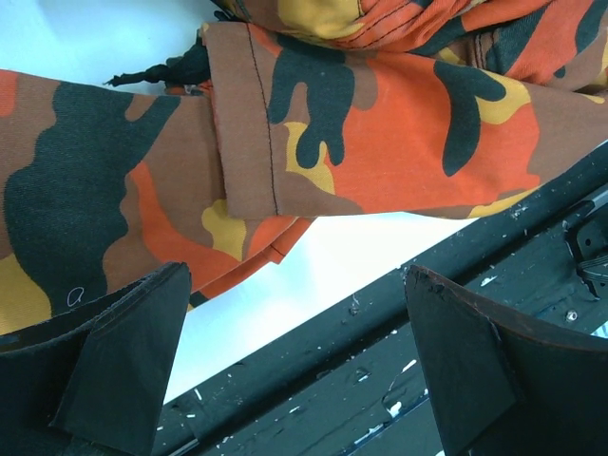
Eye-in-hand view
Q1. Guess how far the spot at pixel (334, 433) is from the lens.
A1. 26.0 centimeters

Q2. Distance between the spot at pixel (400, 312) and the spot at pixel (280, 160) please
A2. 17.0 centimeters

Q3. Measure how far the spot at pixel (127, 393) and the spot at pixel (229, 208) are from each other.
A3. 8.8 centimeters

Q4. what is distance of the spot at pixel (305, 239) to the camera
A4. 25.6 centimeters

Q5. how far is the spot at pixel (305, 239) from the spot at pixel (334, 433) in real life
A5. 13.8 centimeters

